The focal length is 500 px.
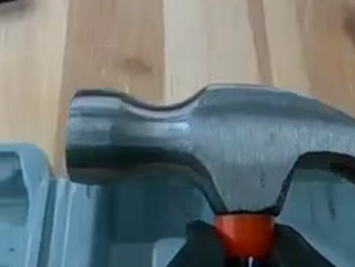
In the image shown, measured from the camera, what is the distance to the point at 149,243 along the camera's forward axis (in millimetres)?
172

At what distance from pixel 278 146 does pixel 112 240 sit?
0.09 m

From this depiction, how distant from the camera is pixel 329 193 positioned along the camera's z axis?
17.1cm

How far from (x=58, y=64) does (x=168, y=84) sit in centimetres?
5.0

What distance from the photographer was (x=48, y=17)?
0.763ft

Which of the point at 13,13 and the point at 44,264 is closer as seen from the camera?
the point at 44,264

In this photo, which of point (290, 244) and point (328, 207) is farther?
point (328, 207)

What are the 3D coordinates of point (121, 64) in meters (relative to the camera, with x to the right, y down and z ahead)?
(-0.023, -0.029, 0.213)

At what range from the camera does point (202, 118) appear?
102 mm

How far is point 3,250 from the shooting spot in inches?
7.08

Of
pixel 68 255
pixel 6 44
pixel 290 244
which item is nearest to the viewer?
pixel 290 244

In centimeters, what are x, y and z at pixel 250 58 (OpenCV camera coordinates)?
(3.0, -3.0, 20.4)

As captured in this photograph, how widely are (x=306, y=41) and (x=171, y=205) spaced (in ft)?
0.29

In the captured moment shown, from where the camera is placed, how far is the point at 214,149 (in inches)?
3.93

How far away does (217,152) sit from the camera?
3.92 inches

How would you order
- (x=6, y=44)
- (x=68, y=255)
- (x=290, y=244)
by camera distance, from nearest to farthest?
(x=290, y=244), (x=68, y=255), (x=6, y=44)

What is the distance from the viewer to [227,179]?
0.321ft

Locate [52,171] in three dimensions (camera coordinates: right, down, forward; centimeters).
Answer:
(-4.6, 1.4, 18.5)

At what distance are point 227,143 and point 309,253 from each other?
2.7cm

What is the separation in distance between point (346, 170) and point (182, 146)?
1.38 inches

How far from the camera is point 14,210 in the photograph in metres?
0.19

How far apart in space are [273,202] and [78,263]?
8.5cm
